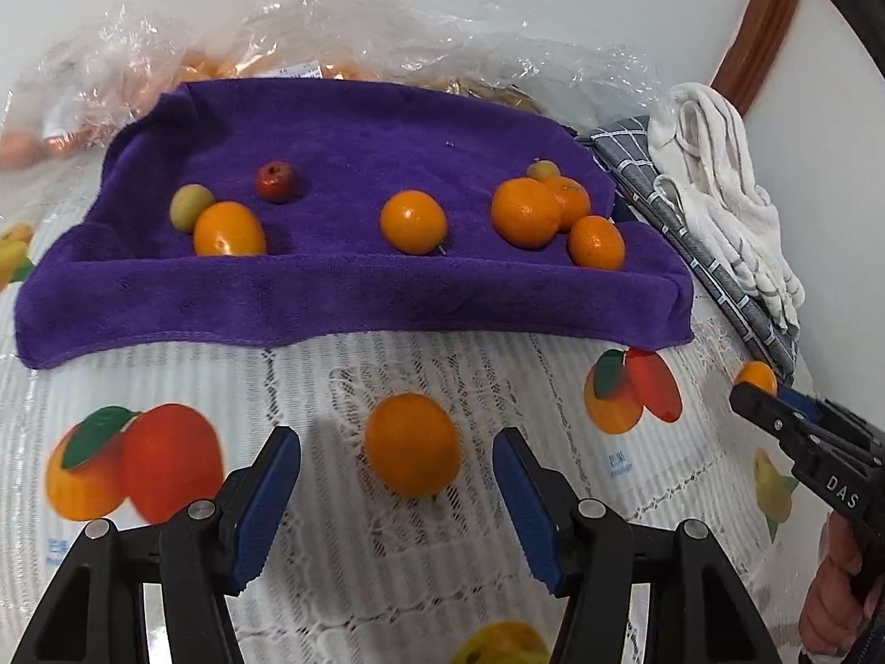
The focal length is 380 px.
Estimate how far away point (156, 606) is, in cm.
8.6
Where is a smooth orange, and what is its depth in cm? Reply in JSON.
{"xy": [412, 438], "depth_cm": 11.7}
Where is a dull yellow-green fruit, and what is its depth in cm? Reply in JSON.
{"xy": [192, 198], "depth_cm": 15.9}
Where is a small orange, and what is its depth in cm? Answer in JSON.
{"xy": [226, 229], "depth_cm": 14.4}
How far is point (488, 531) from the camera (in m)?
0.127
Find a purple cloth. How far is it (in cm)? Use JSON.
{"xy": [123, 279], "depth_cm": 11.4}
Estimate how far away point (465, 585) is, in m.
0.114
